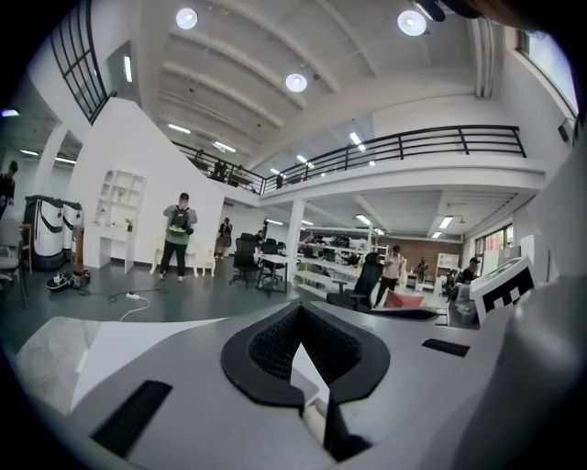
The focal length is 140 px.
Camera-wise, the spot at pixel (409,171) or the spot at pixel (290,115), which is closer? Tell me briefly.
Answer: Going with the spot at pixel (409,171).
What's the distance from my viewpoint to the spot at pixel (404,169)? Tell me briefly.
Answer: The camera is 2.24 m from the spot at pixel (404,169).
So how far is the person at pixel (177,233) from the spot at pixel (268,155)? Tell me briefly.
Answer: Best guess: 5.30 m.
